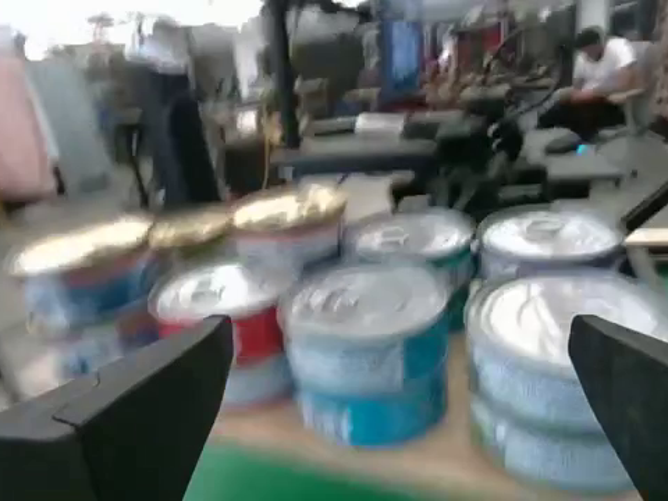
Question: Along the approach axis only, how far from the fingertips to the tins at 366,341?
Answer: Roughly 2.9 inches ahead of the tips.

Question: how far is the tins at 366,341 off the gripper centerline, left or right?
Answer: 0.3 inches left to line up with the tins at 366,341.

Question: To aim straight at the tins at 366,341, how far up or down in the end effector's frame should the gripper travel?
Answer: Just 1.8 inches down.

